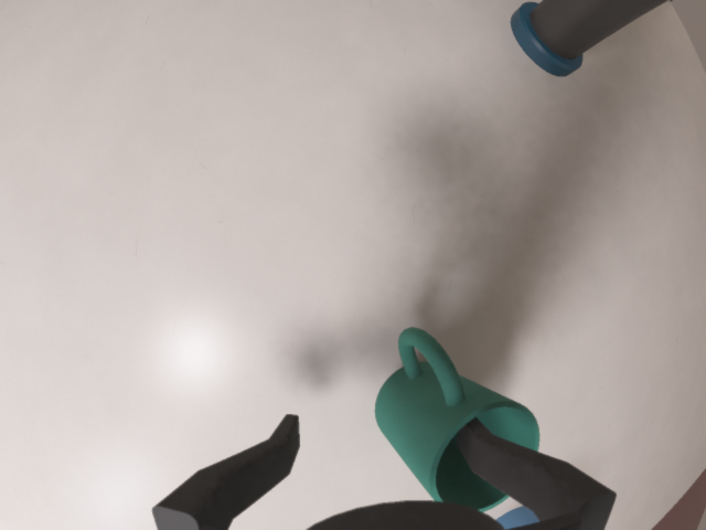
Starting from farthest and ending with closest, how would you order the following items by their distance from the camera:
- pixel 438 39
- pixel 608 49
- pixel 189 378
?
pixel 608 49 > pixel 438 39 > pixel 189 378

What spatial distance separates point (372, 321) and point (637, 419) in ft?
1.208

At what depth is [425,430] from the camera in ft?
0.506

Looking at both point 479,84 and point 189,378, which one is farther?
point 479,84

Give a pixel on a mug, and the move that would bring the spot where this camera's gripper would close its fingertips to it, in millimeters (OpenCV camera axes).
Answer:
(437, 420), offset (27, -8, -3)

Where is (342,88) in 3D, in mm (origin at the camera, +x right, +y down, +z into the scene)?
(-8, -128, 232)

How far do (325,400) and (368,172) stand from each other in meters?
0.156

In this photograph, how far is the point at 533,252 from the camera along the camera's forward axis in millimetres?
260

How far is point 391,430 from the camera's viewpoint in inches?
7.51

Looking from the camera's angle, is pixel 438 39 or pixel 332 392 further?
pixel 438 39

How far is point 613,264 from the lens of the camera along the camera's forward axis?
0.935 feet

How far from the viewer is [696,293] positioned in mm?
336

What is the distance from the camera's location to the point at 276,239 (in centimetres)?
21.8

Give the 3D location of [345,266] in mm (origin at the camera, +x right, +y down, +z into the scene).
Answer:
(-5, 1, 226)

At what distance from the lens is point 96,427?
0.598 feet

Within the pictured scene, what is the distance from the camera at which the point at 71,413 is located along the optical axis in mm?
178

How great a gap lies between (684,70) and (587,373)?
671 mm

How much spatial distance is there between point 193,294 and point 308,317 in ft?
0.248
